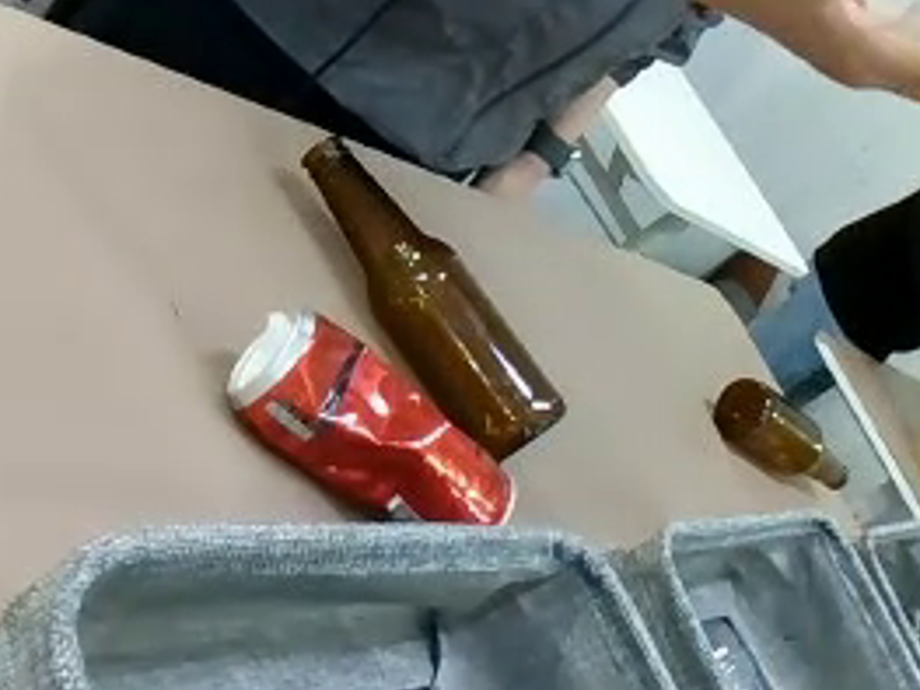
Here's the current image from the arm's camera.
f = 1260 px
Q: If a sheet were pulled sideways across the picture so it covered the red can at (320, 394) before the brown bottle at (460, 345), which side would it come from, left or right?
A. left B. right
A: A
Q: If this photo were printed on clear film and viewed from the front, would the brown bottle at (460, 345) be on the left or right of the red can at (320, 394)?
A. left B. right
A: B
